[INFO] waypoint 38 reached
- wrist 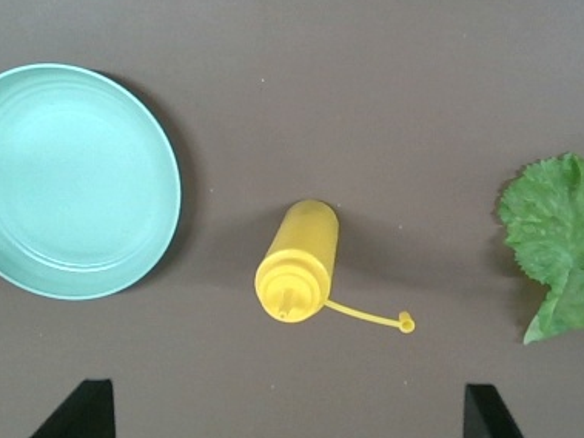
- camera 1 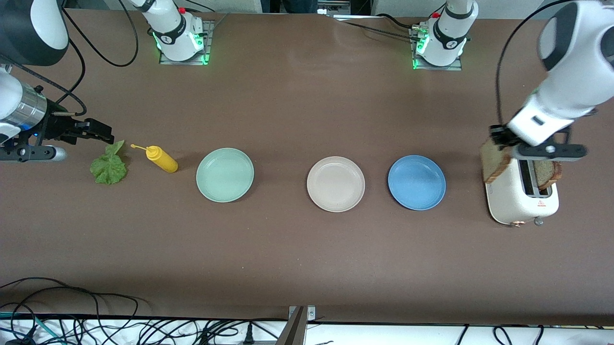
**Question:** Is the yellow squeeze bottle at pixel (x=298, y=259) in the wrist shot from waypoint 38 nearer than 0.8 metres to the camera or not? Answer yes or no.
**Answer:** yes

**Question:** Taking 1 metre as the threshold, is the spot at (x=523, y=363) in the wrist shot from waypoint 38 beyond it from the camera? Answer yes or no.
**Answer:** no

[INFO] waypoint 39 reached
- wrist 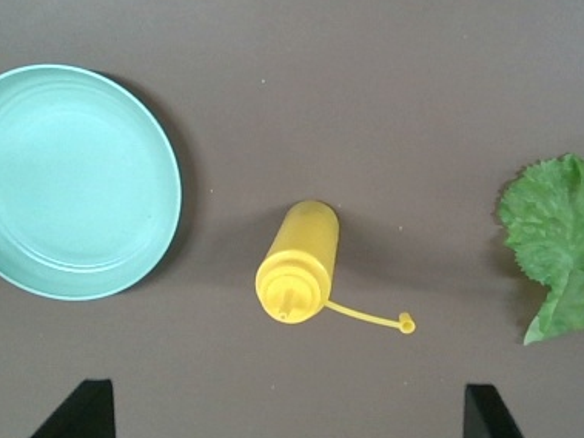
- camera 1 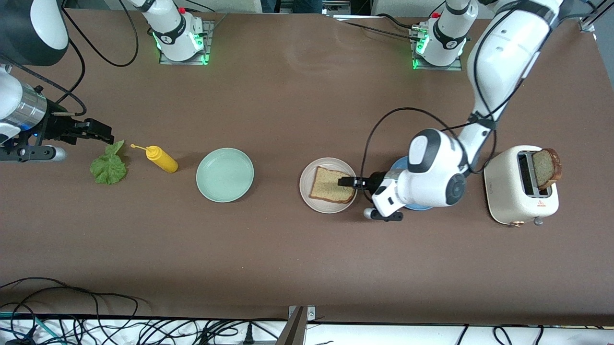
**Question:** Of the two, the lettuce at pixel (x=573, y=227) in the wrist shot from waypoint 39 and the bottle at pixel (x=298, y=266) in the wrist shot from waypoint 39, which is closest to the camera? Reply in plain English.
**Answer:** The bottle is nearer the lens.

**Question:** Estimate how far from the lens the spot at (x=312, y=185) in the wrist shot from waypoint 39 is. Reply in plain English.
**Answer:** Around 0.500 metres.

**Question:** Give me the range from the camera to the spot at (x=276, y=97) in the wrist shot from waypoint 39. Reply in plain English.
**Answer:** Maybe 0.483 metres.

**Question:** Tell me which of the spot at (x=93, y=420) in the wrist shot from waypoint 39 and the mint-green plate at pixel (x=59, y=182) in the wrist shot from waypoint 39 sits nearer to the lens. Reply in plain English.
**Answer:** The spot at (x=93, y=420) in the wrist shot from waypoint 39, by the look of it.

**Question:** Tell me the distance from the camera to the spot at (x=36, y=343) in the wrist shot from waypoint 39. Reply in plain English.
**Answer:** Looks like 0.573 metres.

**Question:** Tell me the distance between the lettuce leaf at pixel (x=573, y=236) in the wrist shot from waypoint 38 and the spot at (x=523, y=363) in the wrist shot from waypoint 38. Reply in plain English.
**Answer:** The distance is about 0.127 metres.

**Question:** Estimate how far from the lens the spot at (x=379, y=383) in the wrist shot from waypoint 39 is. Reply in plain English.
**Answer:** Maybe 0.547 metres.

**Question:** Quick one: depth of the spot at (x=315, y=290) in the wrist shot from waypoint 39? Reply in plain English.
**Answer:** The depth is 0.366 metres.

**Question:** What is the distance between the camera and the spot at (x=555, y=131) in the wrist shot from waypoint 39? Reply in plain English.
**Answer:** Its depth is about 0.465 metres.

